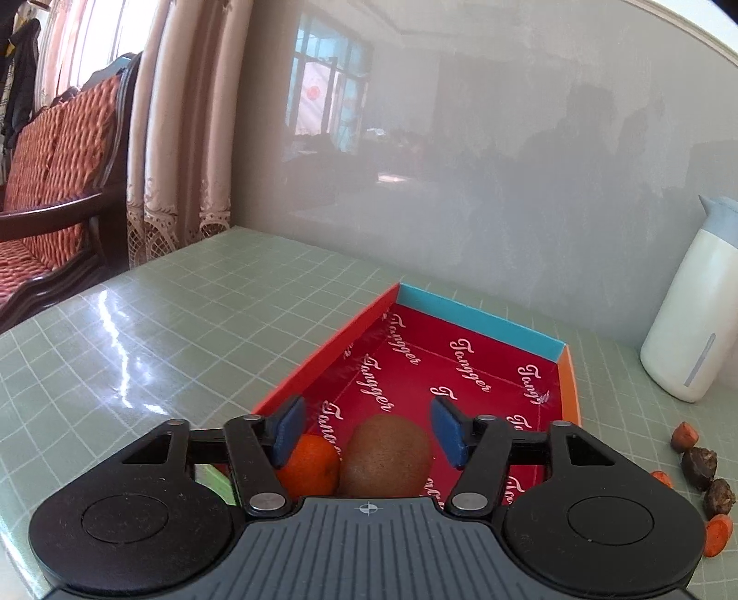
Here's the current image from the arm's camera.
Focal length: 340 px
I need the actual distance from the point at 303,37 to the shallow red box at pixel 480,323, not the on-screen one. I need it in millimetres. Answer: 541 mm
What's the range from the camera to the brown kiwi at pixel 386,457 (millimetres)? Answer: 156 mm
What's the z-distance of the orange mandarin at pixel 310,464 from the camera (millimetres)? Answer: 156 mm
depth from camera for the point at 125,256
I need it in millimetres. Answer: 581 mm
Would you say the point at 413,255 or the shallow red box at pixel 480,323 is farther from the camera? Answer: the point at 413,255
